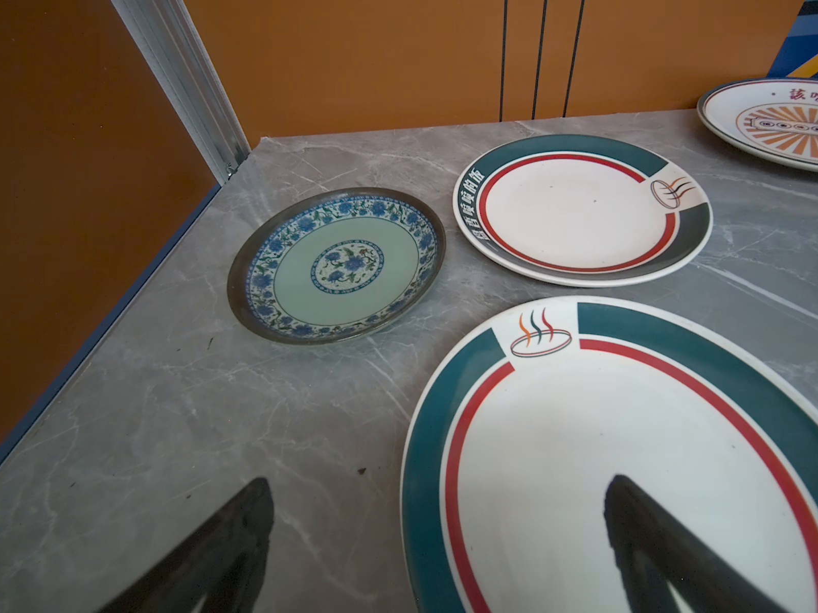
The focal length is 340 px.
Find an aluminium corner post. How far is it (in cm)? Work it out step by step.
Location: (187, 85)
Opposite edges: (165, 93), (213, 65)
Apparent size = sqrt((213 - 165)^2 + (93 - 65)^2) = 56 px
Actual size: about 5.8 cm
Distance from the camera = focal length * actual size / apparent size = 340 * 5.8 / 56 = 35.2 cm
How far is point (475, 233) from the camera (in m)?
0.246
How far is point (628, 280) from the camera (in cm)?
20.4
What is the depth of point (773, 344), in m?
0.191
